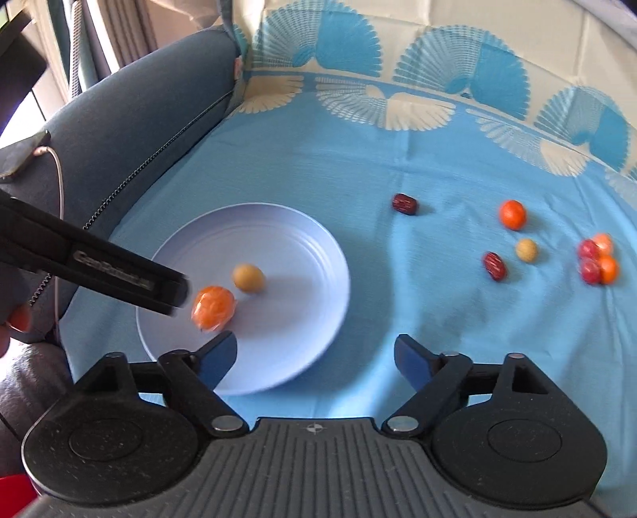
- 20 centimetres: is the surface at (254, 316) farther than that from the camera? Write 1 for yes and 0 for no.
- 1
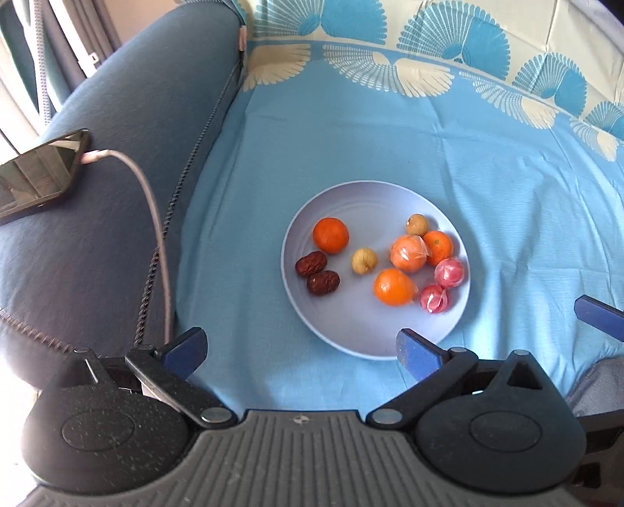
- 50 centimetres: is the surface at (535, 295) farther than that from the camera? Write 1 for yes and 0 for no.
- 0
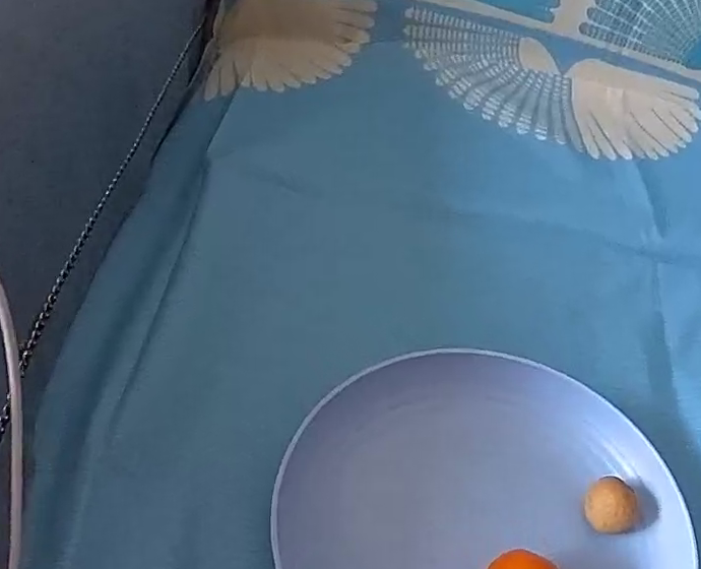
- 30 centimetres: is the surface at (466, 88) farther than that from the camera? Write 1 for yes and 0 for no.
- 1
